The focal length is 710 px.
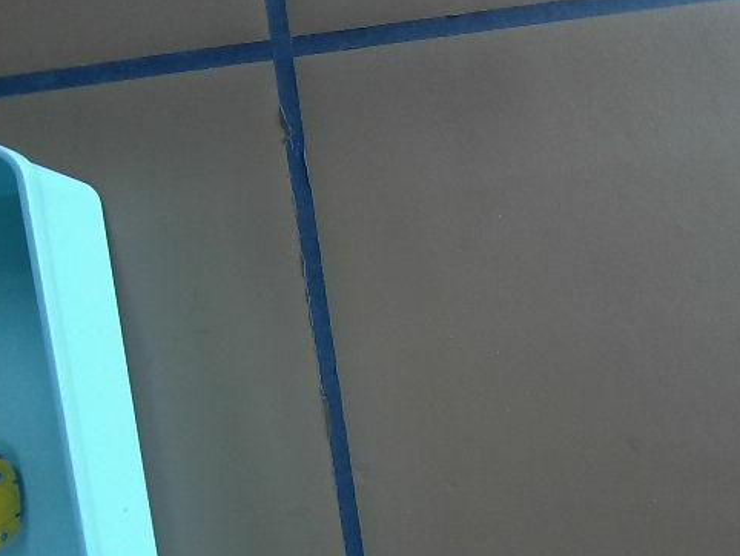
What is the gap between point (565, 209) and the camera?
379 millimetres

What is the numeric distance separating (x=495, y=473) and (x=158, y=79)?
0.277m

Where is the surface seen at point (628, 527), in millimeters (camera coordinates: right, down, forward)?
(145, 140, 394)

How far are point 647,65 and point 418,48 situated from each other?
0.396 ft

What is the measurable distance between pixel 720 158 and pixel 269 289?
0.251m

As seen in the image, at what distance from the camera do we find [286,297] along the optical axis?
0.380 meters

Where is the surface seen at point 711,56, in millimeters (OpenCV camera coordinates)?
(180, -117, 373)

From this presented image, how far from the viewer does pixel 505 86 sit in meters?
0.373

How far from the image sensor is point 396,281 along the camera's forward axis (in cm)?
38.0

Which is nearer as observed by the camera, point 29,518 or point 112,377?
point 112,377

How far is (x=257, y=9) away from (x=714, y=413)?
1.077 feet

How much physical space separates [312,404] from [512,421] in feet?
0.360

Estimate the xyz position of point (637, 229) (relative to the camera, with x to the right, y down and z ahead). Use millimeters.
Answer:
(144, -26, 380)

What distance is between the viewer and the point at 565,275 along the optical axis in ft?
1.253

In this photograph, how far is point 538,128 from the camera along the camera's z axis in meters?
0.375

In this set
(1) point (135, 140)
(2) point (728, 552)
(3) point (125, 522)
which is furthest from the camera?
(2) point (728, 552)

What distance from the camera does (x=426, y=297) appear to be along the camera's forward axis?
0.381 meters

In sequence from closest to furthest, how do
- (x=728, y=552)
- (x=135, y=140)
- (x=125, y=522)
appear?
(x=125, y=522)
(x=135, y=140)
(x=728, y=552)

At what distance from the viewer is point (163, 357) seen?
381mm

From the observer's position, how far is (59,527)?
0.386 meters

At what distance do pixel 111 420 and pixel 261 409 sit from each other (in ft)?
0.260

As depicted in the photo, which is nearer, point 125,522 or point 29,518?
point 125,522

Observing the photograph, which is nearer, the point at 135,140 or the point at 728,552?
the point at 135,140
